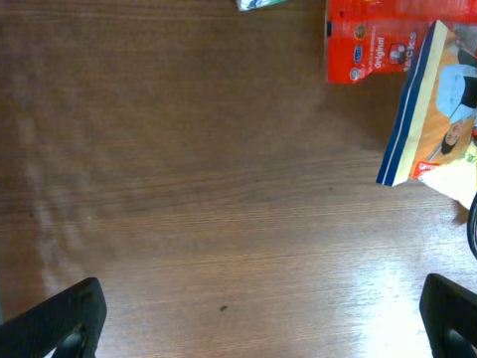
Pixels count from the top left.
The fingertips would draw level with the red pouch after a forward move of 0.23m.
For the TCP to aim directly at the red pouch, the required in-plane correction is 0.09m right and 0.07m up.
